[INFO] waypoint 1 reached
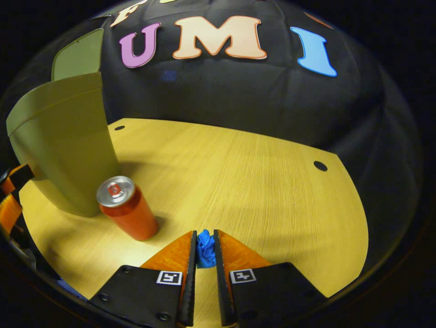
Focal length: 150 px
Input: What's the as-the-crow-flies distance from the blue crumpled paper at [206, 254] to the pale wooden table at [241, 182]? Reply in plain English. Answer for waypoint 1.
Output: The blue crumpled paper at [206, 254] and the pale wooden table at [241, 182] sit about 22.6 centimeters from each other.
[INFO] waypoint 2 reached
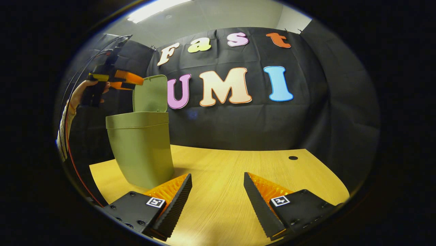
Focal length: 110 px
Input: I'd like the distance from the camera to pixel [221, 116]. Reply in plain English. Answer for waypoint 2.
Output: The distance between the camera and pixel [221, 116] comes out to 73.3 centimeters.
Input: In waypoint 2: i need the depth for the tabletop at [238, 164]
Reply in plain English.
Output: The tabletop at [238, 164] appears at a camera distance of 49.3 centimeters.
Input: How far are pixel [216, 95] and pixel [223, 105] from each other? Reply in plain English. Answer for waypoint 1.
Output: A straight line from pixel [216, 95] to pixel [223, 105] would be 5.5 centimeters long.
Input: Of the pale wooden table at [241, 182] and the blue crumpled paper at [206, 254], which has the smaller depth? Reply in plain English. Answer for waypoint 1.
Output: Depth-wise, of the pale wooden table at [241, 182] and the blue crumpled paper at [206, 254], the nearer is the blue crumpled paper.
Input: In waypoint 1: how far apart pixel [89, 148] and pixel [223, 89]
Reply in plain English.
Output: A string stretched from pixel [89, 148] to pixel [223, 89] would measure 49.6 centimeters.
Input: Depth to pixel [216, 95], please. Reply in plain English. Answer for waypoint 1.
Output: The distance from the camera to pixel [216, 95] is 51.3 centimeters.
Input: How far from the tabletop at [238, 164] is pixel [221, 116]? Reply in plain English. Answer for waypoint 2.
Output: The vector from pixel [221, 116] to the tabletop at [238, 164] has a length of 37.9 centimeters.
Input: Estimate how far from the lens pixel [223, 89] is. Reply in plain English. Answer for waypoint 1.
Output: By my estimate, pixel [223, 89] is 49.0 centimeters from the camera.
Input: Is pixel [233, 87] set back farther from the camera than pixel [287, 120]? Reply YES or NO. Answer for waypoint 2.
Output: YES
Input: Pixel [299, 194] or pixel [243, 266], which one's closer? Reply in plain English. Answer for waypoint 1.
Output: Checking pixel [243, 266] against pixel [299, 194], the one with less depth is pixel [243, 266].
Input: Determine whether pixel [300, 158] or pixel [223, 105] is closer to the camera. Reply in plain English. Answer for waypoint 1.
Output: Comparing pixel [300, 158] and pixel [223, 105], the smaller distance from the camera belongs to pixel [300, 158].
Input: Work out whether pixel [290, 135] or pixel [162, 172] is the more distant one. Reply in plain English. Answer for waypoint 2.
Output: Of pixel [290, 135] and pixel [162, 172], the one farther from the camera is pixel [290, 135].
